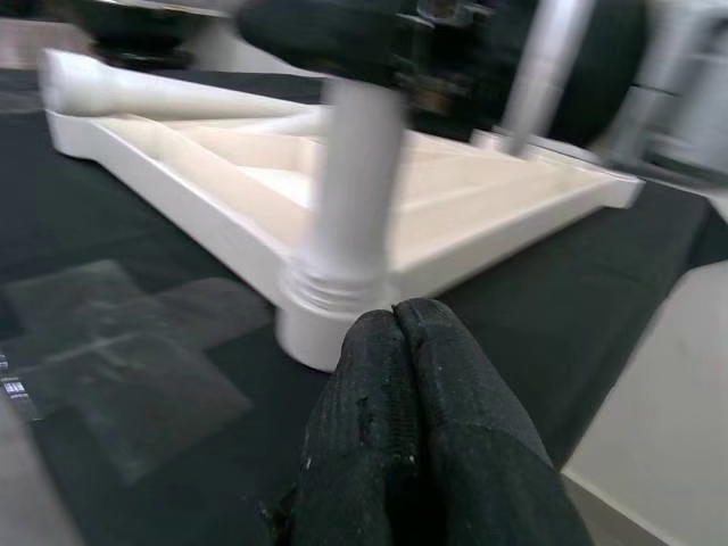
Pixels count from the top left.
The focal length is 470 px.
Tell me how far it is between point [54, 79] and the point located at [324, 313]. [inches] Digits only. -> 12.7
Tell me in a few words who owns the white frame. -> Can't tell from the photo.
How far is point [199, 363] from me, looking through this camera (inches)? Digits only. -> 7.4
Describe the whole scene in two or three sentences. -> A white frame with ribs and upright round posts rests on a black surface, with a dark gripper reaching in from the bottom of the view. Clear, shiny patches that look like tape or film lie on the surface to the left. The background is blurry, with other dark and pale objects.
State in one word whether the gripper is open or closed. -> Closed
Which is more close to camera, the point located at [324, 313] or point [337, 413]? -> point [337, 413]
